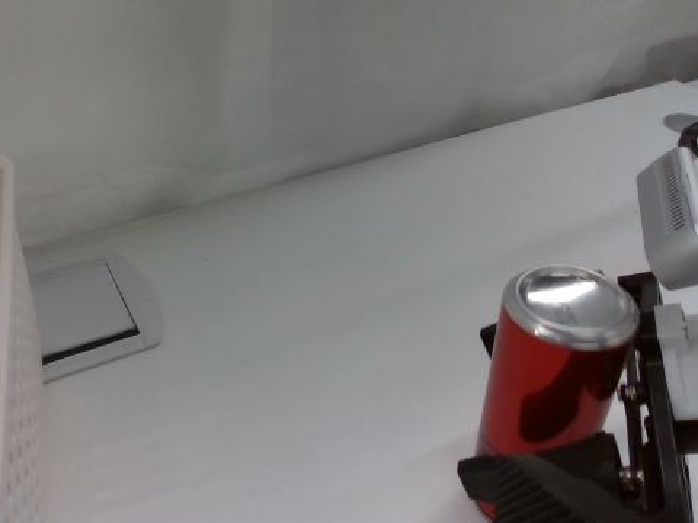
Input: I'd like the distance from the camera to the can near x=550, y=369. (in centimetres) Roughly is fine. Number only.
Output: 28
Input: Whats the length of the can near x=550, y=369
(in centimetres) Roughly is fine. Number only.
Output: 8
